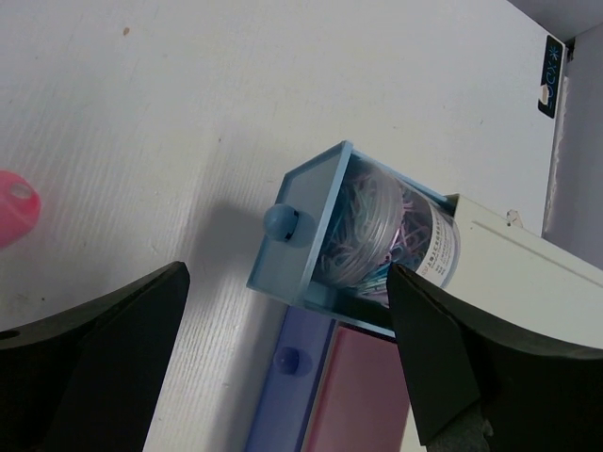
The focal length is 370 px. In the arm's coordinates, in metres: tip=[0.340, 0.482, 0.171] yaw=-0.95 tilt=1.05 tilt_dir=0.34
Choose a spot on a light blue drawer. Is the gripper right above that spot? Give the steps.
Light blue drawer: at (311, 235)
Going straight down, the gripper lands at: (208, 269)
Gap right in the picture ≈ 0.012 m
Gap up in the picture ≈ 0.016 m
Picture right, in the arm's axes = (cos(yaw), sin(yaw)) = (cos(-0.95), sin(-0.95)) = (0.582, -0.813)
Picture up, in the arm's axes = (-sin(yaw), cos(yaw)) = (0.813, 0.582)
Move = gap right × picture right + gap up × picture up = 0.012 × (0.582, -0.813) + 0.016 × (0.813, 0.582) = (0.020, 0.000) m
Target = tip + move = (0.340, 0.482) + (0.020, 0.000) = (0.360, 0.482) m
Distance to move = √(0.020² + 0.000²) = 0.02000 m
Lined up (within 0.02 m)? 0.02000 ≥ 0.02, so no
